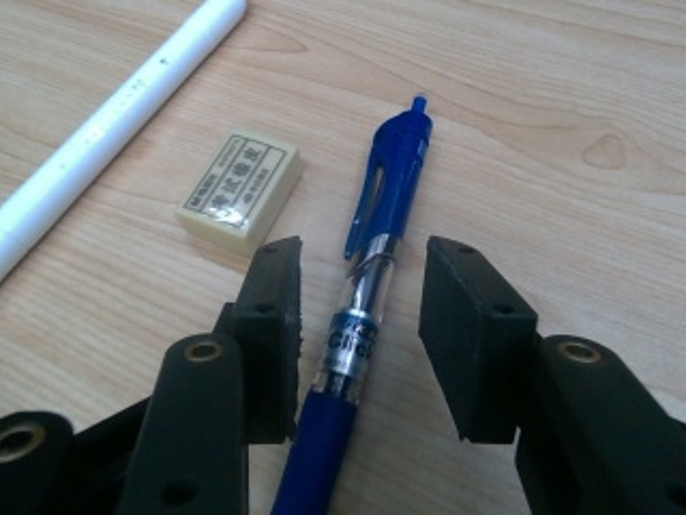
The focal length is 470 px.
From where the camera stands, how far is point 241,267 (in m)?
0.127

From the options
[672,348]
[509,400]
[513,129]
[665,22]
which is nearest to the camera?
[509,400]

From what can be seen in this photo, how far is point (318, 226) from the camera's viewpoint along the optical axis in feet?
0.436

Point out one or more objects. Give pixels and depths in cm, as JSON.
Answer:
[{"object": "blue click pen", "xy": [386, 170], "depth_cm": 13.1}, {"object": "white pen", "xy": [76, 151], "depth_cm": 13.2}, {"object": "cream eraser", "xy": [241, 192], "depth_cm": 12.3}]

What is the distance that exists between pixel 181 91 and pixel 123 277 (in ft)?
0.233

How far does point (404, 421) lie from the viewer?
10.9 centimetres

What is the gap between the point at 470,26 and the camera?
172mm

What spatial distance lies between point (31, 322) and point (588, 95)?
0.596ft

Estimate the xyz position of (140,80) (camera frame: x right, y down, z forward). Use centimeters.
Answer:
(-6.5, -5.7, 14.5)

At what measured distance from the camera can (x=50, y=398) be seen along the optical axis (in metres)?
0.110

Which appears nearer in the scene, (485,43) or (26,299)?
(26,299)

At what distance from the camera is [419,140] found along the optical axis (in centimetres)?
13.5

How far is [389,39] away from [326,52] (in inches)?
0.91

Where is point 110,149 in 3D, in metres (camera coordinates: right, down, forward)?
(-0.071, -0.033, 0.138)

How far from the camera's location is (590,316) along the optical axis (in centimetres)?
12.1

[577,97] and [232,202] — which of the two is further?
[577,97]

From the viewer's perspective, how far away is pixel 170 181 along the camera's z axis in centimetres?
14.0
